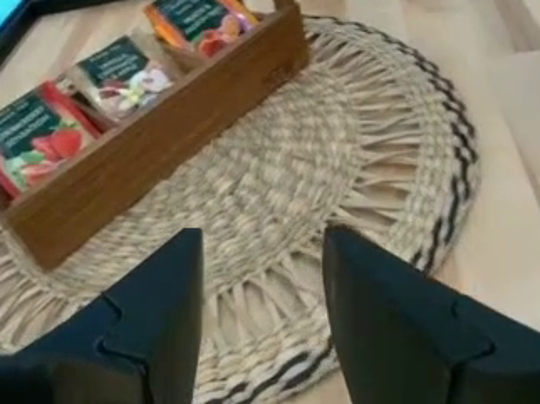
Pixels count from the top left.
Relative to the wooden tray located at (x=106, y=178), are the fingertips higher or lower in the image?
Lower.
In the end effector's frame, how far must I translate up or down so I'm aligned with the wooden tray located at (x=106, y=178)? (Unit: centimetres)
6.5 centimetres down.
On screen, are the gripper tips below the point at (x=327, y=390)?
No.
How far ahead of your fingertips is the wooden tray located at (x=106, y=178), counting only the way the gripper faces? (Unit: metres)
Around 0.202 metres.
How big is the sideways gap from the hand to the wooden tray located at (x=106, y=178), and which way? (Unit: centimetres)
7.6 centimetres left.
